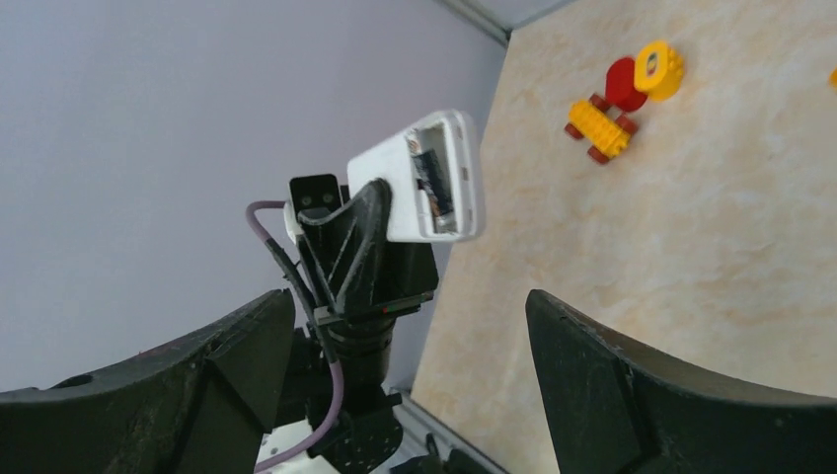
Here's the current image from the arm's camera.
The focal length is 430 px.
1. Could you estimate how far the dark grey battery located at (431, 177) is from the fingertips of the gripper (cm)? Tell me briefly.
About 5.8 centimetres straight-line.
